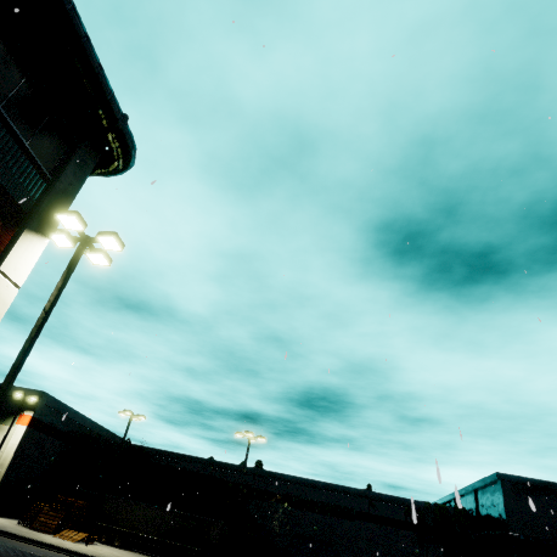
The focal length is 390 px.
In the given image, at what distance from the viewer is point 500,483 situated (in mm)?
49051

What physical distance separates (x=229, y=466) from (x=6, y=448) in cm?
2768

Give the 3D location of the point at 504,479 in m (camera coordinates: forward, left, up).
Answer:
(48.81, -26.56, -24.21)

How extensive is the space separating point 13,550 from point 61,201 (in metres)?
20.9

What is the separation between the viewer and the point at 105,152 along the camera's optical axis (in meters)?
14.2

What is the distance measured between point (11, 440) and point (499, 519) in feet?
183

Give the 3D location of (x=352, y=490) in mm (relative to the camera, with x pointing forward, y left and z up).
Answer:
(49116, -8850, -26677)

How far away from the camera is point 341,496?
161 feet

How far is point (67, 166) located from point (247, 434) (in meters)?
24.8

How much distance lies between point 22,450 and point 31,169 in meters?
35.0

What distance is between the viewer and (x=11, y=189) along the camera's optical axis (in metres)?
10.1

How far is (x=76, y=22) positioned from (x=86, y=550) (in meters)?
30.6

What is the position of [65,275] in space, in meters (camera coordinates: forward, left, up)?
(11.09, 6.46, 0.08)

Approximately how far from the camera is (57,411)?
127 ft

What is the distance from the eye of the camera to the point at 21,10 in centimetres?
1010

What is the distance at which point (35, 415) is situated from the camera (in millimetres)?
35340

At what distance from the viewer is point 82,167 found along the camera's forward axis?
12.6 metres

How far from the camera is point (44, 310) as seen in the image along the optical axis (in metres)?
10.4
